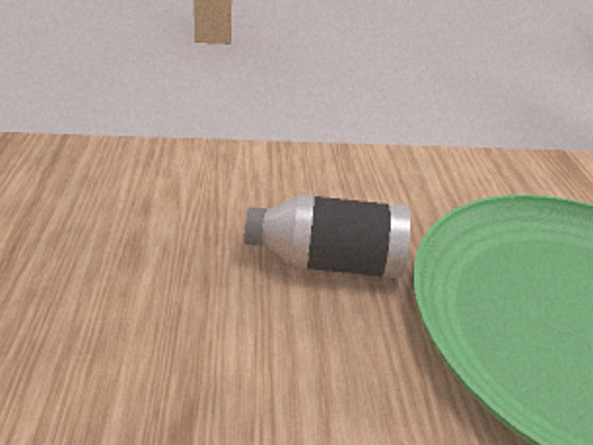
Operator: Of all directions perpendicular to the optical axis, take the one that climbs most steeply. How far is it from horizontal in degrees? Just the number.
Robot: 51
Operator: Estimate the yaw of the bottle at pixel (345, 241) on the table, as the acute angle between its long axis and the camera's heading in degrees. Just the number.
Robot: 88
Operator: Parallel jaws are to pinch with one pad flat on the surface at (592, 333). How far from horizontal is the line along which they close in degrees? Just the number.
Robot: 90
